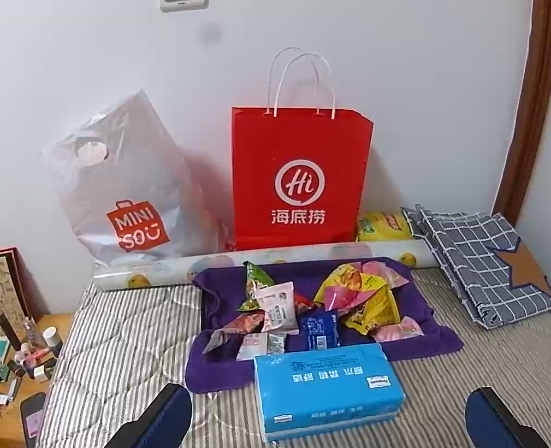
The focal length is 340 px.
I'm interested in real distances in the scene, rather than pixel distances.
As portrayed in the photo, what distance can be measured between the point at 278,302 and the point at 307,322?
47mm

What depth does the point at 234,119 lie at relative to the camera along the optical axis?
51.3 cm

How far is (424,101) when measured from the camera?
2.153 feet

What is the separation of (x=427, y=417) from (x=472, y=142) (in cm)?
65.1

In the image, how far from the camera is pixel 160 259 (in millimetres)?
562

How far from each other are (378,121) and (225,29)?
0.364 meters

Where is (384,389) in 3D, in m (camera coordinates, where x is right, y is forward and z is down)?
(0.114, 0.311, 0.174)

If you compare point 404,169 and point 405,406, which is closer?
point 405,406

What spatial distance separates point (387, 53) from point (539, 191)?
19.83 inches

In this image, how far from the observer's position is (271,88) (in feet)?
2.031

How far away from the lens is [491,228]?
0.660 m

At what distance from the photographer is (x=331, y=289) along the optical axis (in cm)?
47.6

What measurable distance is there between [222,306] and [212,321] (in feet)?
0.149

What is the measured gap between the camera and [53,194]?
634 mm

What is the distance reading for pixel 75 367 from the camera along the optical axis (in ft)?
1.304

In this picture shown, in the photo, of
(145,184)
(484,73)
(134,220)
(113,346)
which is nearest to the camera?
(113,346)

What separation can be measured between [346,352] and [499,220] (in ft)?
1.877

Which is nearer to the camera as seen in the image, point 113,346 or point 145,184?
point 113,346

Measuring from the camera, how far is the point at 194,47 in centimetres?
56.5

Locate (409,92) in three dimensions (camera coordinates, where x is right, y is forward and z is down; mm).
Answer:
(269, 644, -294)

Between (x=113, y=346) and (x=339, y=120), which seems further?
(x=339, y=120)

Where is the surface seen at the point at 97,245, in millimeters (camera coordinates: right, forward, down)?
(-318, 540, 22)

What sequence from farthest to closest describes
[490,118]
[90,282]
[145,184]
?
[490,118]
[90,282]
[145,184]
